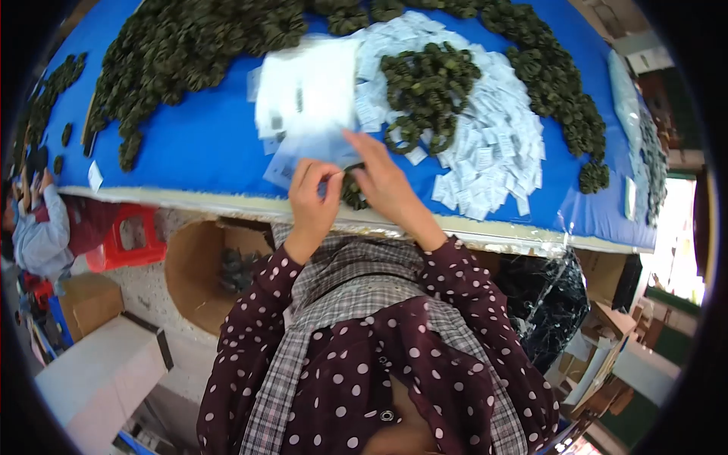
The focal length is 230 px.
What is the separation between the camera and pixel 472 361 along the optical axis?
18.5cm

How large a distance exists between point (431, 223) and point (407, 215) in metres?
0.04

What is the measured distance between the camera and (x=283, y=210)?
406 millimetres

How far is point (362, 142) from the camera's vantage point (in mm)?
330

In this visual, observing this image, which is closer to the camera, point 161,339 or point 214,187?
point 214,187

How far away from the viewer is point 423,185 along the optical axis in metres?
0.41

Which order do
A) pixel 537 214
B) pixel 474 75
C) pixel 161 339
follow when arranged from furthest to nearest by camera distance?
pixel 161 339 → pixel 537 214 → pixel 474 75

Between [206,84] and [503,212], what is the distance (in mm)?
678

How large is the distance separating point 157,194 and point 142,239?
1.14 metres

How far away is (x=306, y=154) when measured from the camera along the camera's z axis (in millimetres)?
359

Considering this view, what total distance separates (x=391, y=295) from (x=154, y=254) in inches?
58.39

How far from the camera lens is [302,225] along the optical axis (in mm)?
343

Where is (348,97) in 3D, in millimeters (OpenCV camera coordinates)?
(-14, -230, 383)

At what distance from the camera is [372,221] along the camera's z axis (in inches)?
16.34

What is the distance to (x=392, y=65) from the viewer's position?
1.090 feet

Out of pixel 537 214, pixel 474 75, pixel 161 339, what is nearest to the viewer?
pixel 474 75

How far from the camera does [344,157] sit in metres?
0.36

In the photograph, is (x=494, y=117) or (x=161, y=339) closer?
(x=494, y=117)

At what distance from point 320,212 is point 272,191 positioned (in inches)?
5.05

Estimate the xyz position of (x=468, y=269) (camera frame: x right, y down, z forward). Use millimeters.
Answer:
(182, 75, 339)

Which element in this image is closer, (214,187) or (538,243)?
(214,187)

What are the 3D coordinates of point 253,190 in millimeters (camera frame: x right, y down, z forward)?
(-190, -60, 398)

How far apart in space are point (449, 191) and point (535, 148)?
240mm
